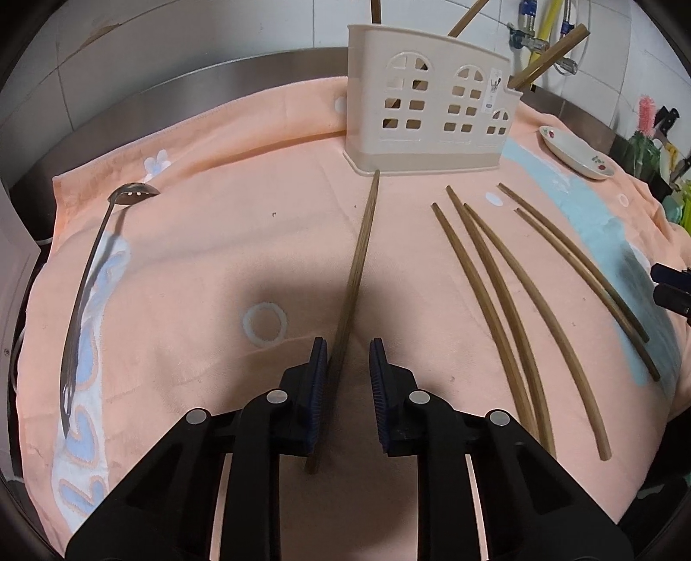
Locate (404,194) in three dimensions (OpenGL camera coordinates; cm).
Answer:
(4.9, 7.2, -21.8)

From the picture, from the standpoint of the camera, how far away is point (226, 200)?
0.678 ft

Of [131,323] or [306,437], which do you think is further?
[131,323]

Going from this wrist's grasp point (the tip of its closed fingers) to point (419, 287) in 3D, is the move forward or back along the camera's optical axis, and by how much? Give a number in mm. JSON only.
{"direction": "forward", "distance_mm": 28}

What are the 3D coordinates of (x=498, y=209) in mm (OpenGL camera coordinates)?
(143, 66, -218)

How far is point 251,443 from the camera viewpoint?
5.5 centimetres

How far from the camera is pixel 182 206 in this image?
0.650 feet

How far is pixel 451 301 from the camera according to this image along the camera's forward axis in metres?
0.153

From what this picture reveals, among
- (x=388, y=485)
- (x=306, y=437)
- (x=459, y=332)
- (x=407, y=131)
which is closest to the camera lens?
(x=306, y=437)

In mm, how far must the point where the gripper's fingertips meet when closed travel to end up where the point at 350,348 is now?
3

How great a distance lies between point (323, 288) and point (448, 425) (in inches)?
4.23

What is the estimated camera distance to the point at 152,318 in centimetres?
12.9

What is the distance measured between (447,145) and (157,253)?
274 millimetres

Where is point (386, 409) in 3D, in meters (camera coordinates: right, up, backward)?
(0.012, -0.040, -0.074)

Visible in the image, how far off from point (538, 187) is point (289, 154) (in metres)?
0.304

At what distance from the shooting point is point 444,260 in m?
0.173

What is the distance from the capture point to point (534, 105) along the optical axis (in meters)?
0.376

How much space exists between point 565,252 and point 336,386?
0.748 ft

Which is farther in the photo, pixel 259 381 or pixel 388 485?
pixel 259 381

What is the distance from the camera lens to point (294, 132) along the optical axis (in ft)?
0.855

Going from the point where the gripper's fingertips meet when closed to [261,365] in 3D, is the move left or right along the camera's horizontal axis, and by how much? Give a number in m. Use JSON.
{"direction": "left", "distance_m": 0.044}

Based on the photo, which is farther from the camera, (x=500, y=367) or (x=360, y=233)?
(x=360, y=233)

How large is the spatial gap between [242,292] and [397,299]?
0.302 feet

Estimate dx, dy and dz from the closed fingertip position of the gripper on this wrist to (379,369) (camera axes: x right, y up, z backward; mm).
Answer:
(12, 1, 35)

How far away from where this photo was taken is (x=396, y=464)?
0.097 metres

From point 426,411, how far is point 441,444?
0.014 meters

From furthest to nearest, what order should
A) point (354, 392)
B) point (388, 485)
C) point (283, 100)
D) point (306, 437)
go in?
point (283, 100)
point (354, 392)
point (388, 485)
point (306, 437)
